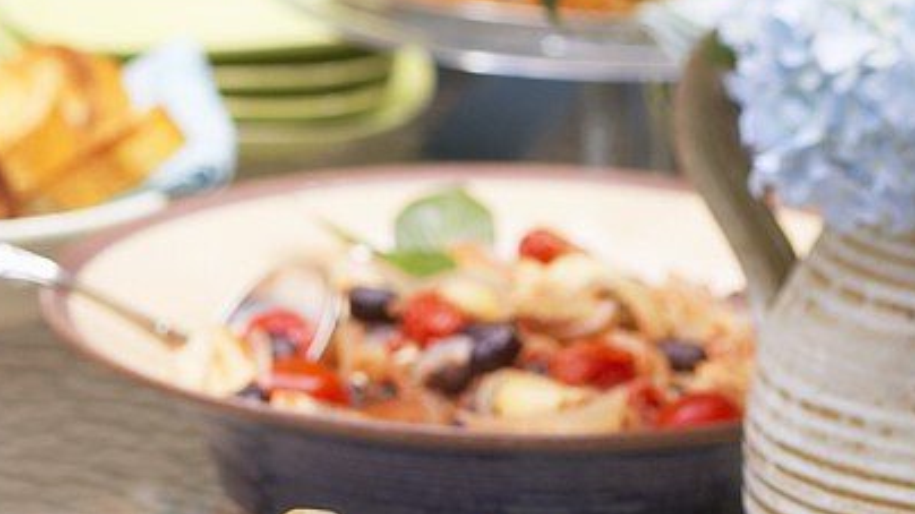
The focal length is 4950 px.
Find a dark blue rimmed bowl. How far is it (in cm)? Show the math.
Pixel: (404, 458)
Endpoints: (48, 293), (741, 453)
Apparent size = √((741 − 48)² + (453 − 293)²) = 711 px
Real size ≈ 25.2 cm
Distance from the camera = focal length × real size ÷ apparent size = 4950 × 25.2 ÷ 711 = 175.4 cm
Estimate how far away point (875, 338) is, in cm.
159.9
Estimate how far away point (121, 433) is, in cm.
187.6
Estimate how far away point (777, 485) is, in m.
1.622
